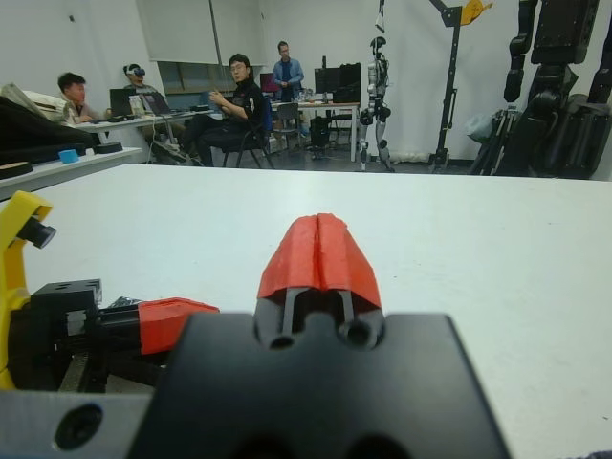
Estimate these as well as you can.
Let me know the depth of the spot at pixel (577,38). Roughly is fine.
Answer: 99 cm
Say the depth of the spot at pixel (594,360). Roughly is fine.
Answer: 20 cm
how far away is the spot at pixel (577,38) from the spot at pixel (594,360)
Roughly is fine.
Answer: 138 cm
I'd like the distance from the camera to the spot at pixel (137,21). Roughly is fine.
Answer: 280 cm
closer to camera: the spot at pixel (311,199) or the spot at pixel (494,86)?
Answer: the spot at pixel (311,199)
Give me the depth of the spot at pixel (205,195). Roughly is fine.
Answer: 61 cm
